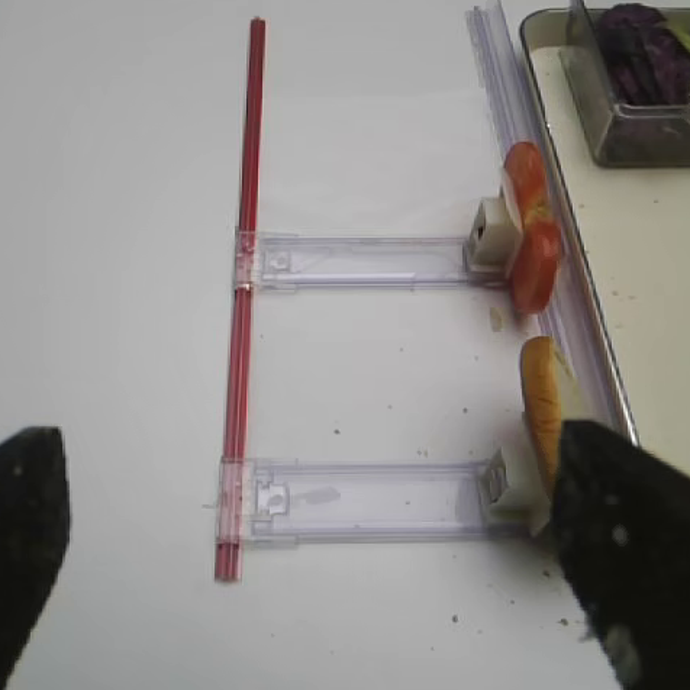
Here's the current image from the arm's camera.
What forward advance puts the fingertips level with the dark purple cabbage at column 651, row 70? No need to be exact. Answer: The dark purple cabbage at column 651, row 70: 0.38 m.
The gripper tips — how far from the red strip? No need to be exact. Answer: Roughly 0.26 m.
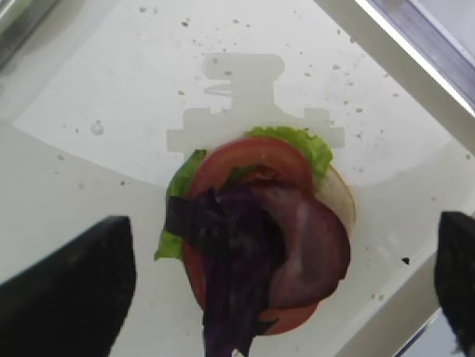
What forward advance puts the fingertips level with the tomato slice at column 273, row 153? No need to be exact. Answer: The tomato slice at column 273, row 153: 0.09 m.
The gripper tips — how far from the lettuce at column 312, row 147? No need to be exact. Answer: Roughly 0.10 m.
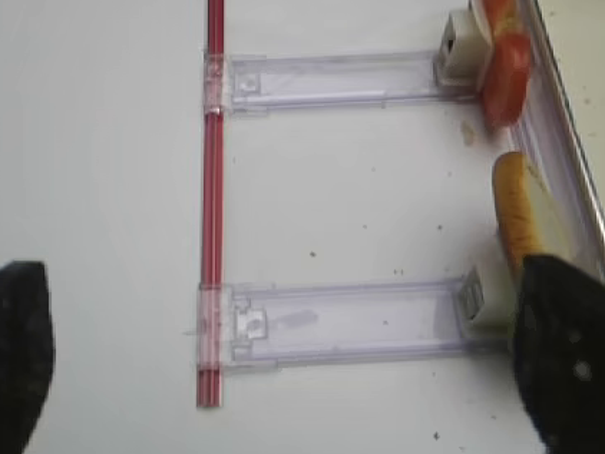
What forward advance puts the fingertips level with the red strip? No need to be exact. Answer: The red strip: 0.23 m.
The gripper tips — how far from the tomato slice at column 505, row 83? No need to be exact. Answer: Roughly 0.25 m.
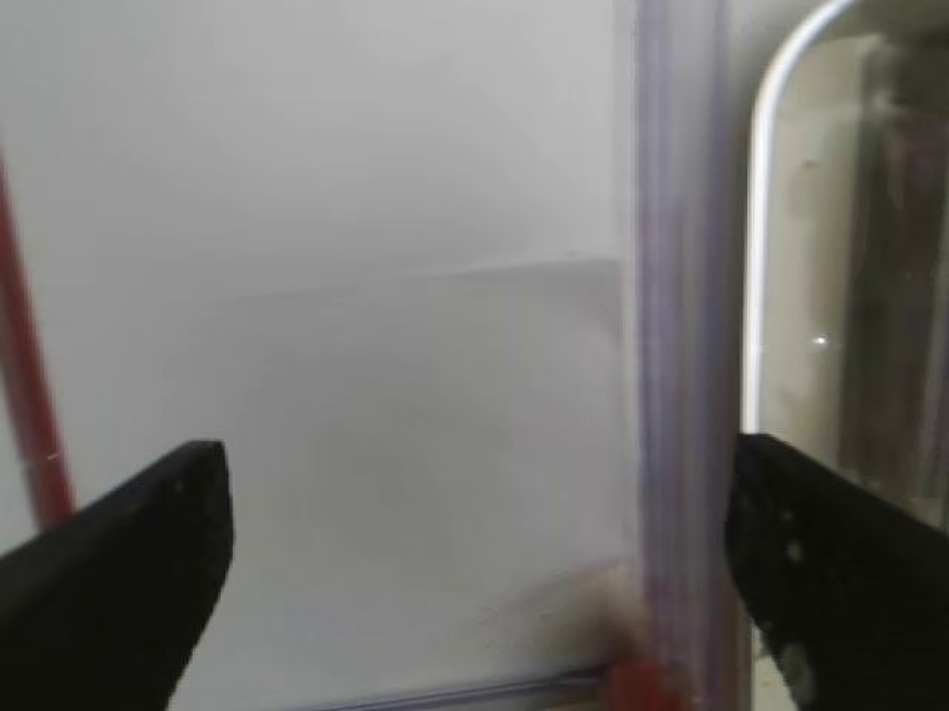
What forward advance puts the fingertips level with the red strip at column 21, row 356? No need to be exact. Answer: The red strip at column 21, row 356: 0.07 m.
